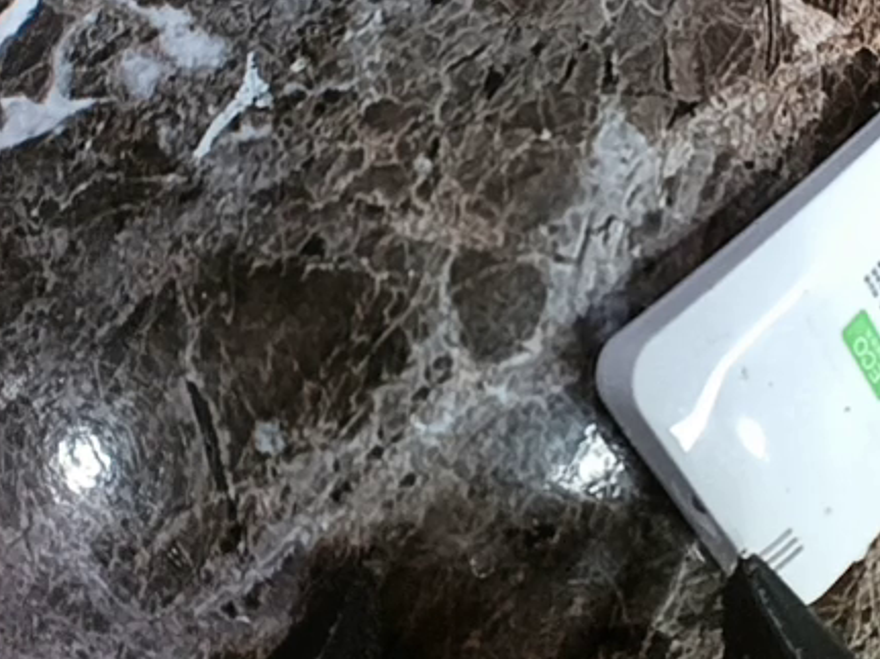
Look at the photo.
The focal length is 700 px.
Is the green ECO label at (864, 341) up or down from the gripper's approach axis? up
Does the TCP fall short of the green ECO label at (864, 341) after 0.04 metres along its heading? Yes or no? no
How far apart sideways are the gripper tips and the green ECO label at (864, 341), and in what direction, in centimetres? right by 5.0 centimetres
